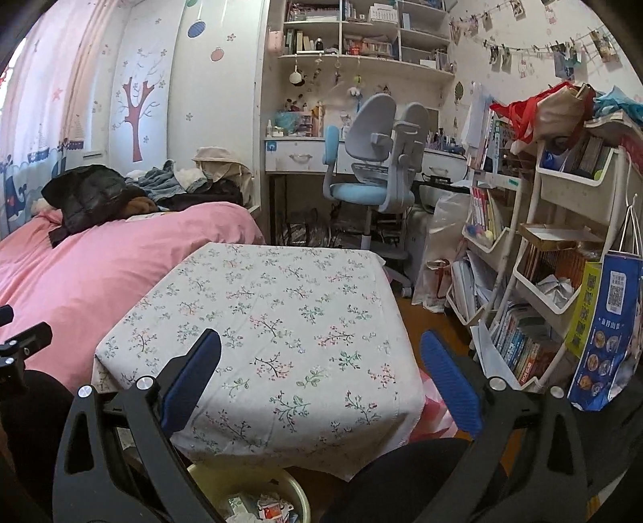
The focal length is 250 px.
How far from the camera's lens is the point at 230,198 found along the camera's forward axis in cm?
110.5

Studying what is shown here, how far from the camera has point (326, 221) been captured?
1.84 metres

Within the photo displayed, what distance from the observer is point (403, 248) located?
4.815 feet

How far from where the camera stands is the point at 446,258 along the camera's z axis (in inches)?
42.28

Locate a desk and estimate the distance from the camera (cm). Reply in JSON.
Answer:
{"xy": [301, 154], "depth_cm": 132.2}

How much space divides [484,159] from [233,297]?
1.00m

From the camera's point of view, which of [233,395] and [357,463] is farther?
[357,463]

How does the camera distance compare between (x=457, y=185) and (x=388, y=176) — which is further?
(x=457, y=185)

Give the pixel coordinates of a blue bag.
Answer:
(607, 334)

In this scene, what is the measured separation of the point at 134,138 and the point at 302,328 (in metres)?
1.81

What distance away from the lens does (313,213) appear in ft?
6.19

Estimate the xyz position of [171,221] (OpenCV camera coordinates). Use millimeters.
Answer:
(-504, -136, 728)

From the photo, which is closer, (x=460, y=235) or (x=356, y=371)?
(x=356, y=371)

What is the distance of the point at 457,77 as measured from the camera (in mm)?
1175

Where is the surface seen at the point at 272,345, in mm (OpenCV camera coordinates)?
(-69, 123, 344)

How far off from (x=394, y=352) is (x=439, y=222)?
0.84 m

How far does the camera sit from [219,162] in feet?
3.89

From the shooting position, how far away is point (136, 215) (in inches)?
35.12

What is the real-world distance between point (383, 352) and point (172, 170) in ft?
4.68
